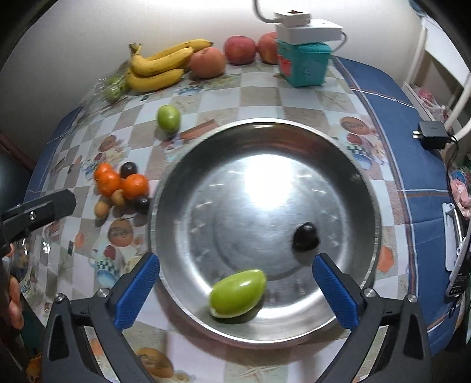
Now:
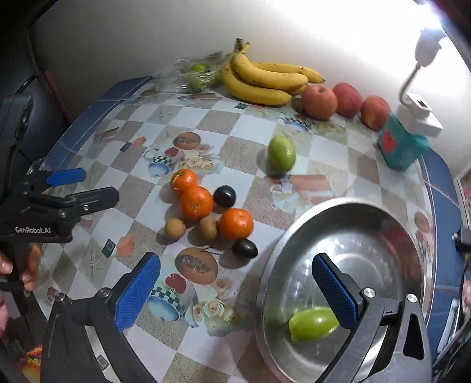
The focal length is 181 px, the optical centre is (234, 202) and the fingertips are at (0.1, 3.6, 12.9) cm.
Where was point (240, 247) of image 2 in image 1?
[140, 204]
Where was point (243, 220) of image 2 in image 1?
[135, 181]
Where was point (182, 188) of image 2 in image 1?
[99, 178]
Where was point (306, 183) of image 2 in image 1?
[195, 133]
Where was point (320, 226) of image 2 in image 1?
[202, 161]
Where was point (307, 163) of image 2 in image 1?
[196, 116]
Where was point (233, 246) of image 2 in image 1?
[134, 205]
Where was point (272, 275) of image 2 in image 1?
[156, 215]
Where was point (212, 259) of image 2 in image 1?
[128, 223]
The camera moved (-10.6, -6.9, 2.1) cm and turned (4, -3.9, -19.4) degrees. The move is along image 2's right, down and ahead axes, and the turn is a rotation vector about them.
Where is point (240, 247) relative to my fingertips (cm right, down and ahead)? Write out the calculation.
Match in image 1: (140, 204)
Lens distortion: too large to triangulate
Depth by eye ≈ 18.1 cm
Right of the camera = (x − centre x) × depth / focal length = (240 − 234) × 18.1 / 181 = 0.6 cm
Down from the camera = (y − centre y) × depth / focal length = (247 − 202) × 18.1 / 181 = 4.5 cm
Offset = (right, down, depth) − fingertips = (0.6, 4.5, 18.1) − (0.1, 3.6, 12.9) = (0.5, 0.9, 5.2) cm
Would the fingertips close on that exact spot? no
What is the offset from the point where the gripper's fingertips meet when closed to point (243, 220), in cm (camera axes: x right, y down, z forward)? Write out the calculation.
Match in image 1: (135, 181)
Lens distortion: too large to triangulate
Depth by eye ≈ 18.8 cm
Right of the camera = (x − centre x) × depth / focal length = (243 − 234) × 18.8 / 181 = 0.9 cm
Down from the camera = (y − centre y) × depth / focal length = (220 − 202) × 18.8 / 181 = 1.9 cm
Offset = (right, down, depth) − fingertips = (0.9, 1.9, 18.8) − (0.1, 3.6, 12.9) = (0.8, -1.7, 5.9) cm
Would the fingertips close on that exact spot? no
